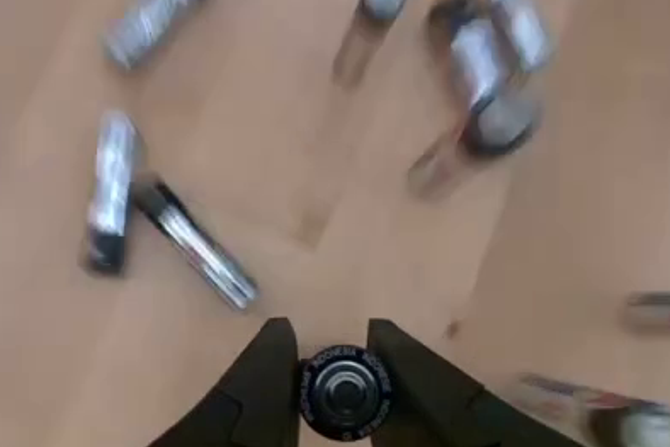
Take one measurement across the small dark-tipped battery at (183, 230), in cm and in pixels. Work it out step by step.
Real size ≈ 4.5 cm
Opposite edges: (140, 183), (251, 303)
Size in pixels = √((251 - 140)² + (303 - 183)²) = 163 px
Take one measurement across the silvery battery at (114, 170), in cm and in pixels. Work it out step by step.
Real size ≈ 4.4 cm
Opposite edges: (102, 271), (122, 114)
Size in pixels = √((122 - 102)² + (271 - 114)²) = 158 px
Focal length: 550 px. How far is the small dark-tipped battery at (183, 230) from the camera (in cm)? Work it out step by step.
Depth = focal length · real size / size in pixels = 550 · 4.5 / 163 = 15.2 cm
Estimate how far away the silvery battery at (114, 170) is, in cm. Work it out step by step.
Depth = focal length · real size / size in pixels = 550 · 4.4 / 158 = 15.3 cm
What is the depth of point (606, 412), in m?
0.119
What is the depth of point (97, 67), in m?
0.161
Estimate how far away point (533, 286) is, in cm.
16.6
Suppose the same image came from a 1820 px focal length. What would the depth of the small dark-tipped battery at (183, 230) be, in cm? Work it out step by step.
Depth = focal length · real size / size in pixels = 1820 · 4.5 / 163 = 50.2 cm
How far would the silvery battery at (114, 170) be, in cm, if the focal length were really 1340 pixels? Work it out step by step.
Depth = focal length · real size / size in pixels = 1340 · 4.4 / 158 = 37.3 cm
